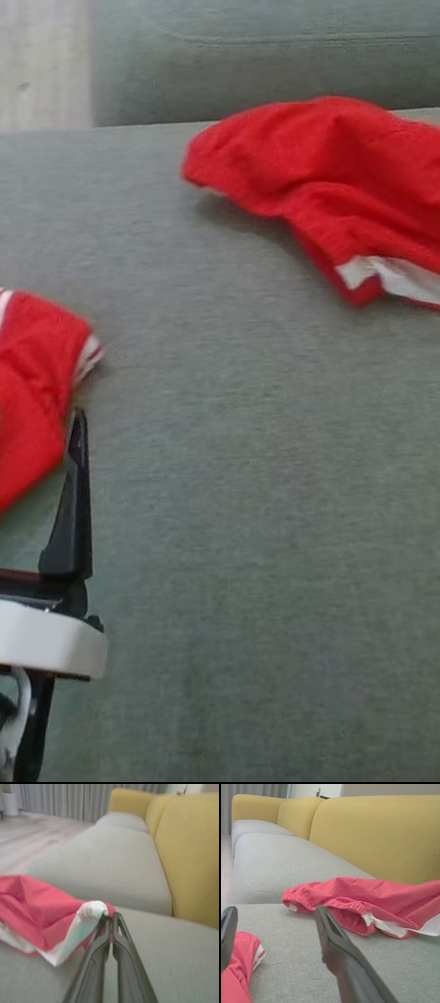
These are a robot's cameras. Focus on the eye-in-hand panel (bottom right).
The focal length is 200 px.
**Estimate the distance from the camera to the yellow backrest seen at x=403, y=836. Use millimeters. Digits only.**
846

**Estimate the distance from the camera to the spot at pixel x=404, y=836. Use millimeters. Digits only.**
840

**Estimate the distance from the camera to the spot at pixel x=221, y=997. Use millimeters. Digits only.**
147

**Estimate the distance from the camera to the spot at pixel x=268, y=1002. Use millimeters. Digits only.**
185

**Estimate the distance from the camera to the spot at pixel x=390, y=937. Use millimeters. Digits only.**
362

